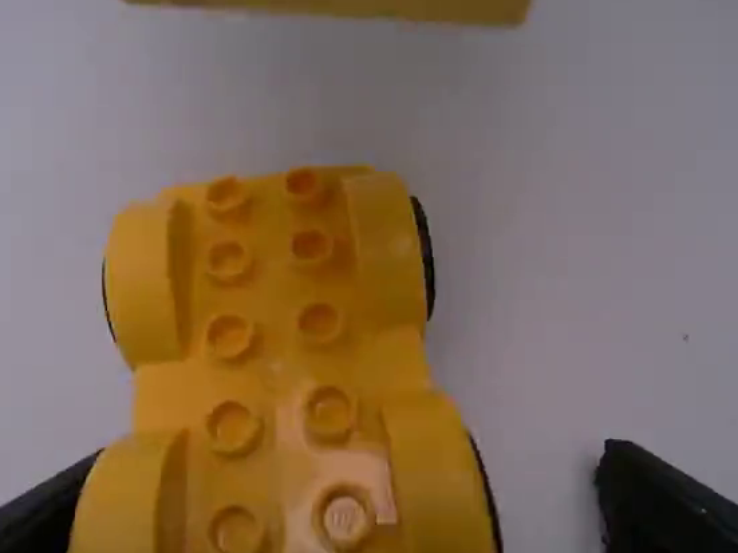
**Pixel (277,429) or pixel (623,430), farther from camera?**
pixel (623,430)

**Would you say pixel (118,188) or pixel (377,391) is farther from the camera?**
pixel (118,188)

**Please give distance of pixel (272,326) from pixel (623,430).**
7.5 centimetres

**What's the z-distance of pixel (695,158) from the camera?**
14.2 centimetres

